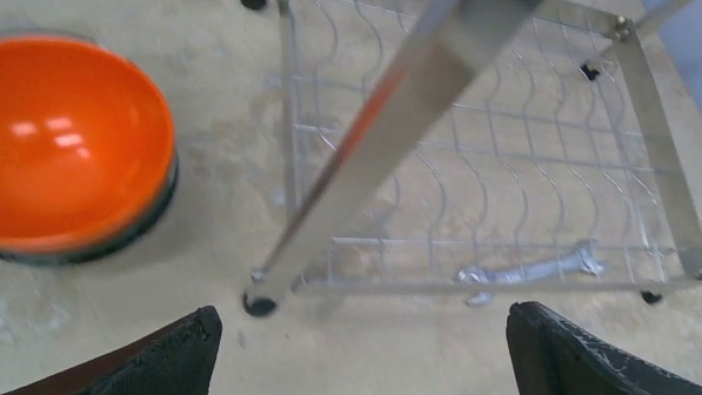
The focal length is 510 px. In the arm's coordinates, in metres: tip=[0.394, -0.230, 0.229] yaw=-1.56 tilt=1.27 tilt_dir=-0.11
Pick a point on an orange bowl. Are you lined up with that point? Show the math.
Orange bowl: pixel (33, 121)
Where the gripper would land, going straight down: (257, 390)
Error right in the picture ≈ -0.141 m
Error up in the picture ≈ 0.118 m
Picture right, in the arm's axes = (cos(yaw), sin(yaw)) = (cos(-1.56), sin(-1.56)) = (0.011, -1.000)
Picture up, in the arm's axes = (-sin(yaw), cos(yaw)) = (1.000, 0.011)
Move = error right × picture right + error up × picture up = -0.141 × (0.011, -1.000) + 0.118 × (1.000, 0.011) = (0.116, 0.142) m
Goal = tip + move = (0.394, -0.230) + (0.116, 0.142) = (0.510, -0.088) m
Length of the move = √(0.116² + 0.142²) = 0.183 m
Lined up (within 0.02 m)? 0.183 ≥ 0.02, so no
